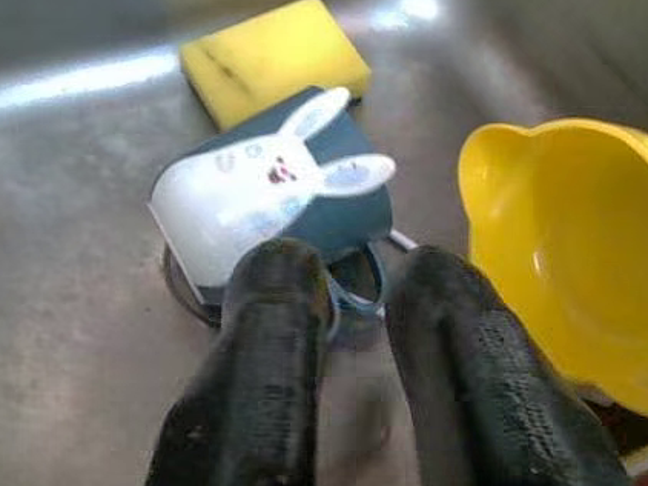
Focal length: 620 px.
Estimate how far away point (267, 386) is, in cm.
6.5
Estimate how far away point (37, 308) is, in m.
0.29
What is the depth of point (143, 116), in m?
0.35
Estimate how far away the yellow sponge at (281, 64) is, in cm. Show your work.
True size ≈ 9.0 cm
Edge pixels: (200, 93), (349, 41)
Apparent size = √((349 - 200)² + (93 - 41)²) = 158 px
Distance = focal length × true size / apparent size = 620 × 9.0 / 158 = 35.3 cm
